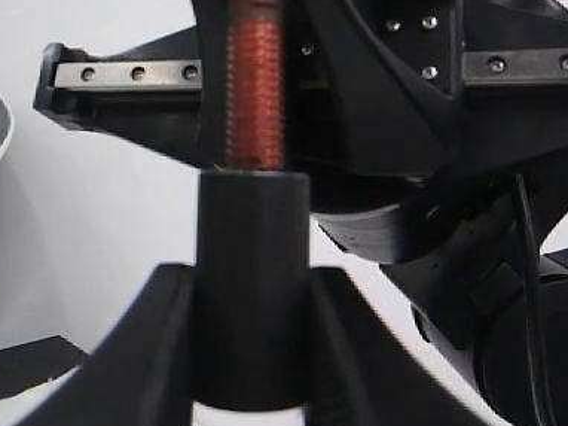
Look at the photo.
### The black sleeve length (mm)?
approx. 33 millimetres

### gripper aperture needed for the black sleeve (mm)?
approx. 17 millimetres

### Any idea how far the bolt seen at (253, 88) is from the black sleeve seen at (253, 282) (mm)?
approx. 29 millimetres

